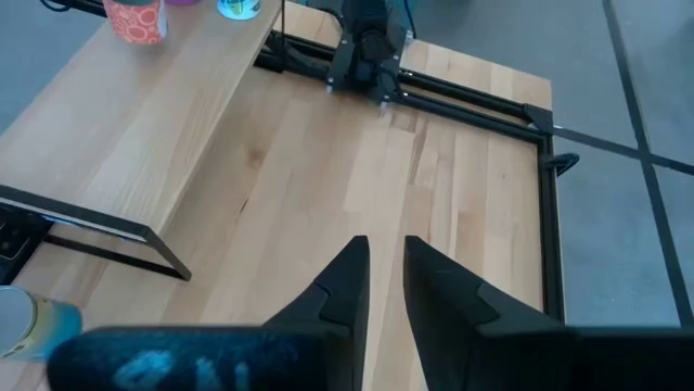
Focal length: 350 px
> Report the depth value at the surface at (x=514, y=181). Answer in millimetres. A rough figure will do.
636
> What's the range from the camera to the orange-patterned can at (x=137, y=20) (millimetres)? A rough figure will do.
401
> what's the real distance the surface at (x=590, y=83) to the surface at (x=468, y=295)
Answer in millimetres. A rough figure will do.
2659
> The surface at (x=447, y=373) — depth (millimetres)? A rough figure will do.
68
> Give the range difference of the surface at (x=453, y=227) relative to the surface at (x=159, y=310). Answer in millimetres. A rough figure will do.
122
> What's the distance to the surface at (x=468, y=295) from the camera position (millimetres)? A rough figure will do.
67
> Work out which of the surface at (x=22, y=281) and the surface at (x=590, y=83) is closer to the camera.
surface at (x=22, y=281)
> From the surface at (x=22, y=281), how far is the orange-patterned can at (x=137, y=20) (millimetres)? A rough figure will do.
357
